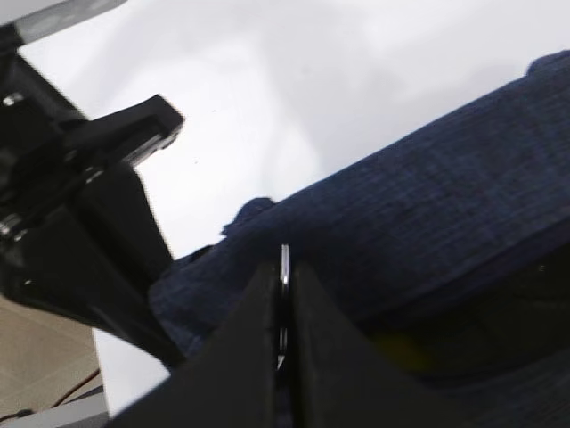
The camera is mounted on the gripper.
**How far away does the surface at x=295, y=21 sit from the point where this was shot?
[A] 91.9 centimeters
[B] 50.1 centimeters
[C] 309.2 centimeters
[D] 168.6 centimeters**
B

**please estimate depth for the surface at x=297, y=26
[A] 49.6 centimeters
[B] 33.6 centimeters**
A

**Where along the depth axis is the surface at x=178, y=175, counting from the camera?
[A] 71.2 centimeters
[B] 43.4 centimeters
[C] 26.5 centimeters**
B

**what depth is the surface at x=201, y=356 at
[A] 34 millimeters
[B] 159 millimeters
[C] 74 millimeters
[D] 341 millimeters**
C

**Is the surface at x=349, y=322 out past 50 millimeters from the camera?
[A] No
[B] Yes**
B

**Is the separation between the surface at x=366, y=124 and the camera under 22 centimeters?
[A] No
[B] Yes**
A

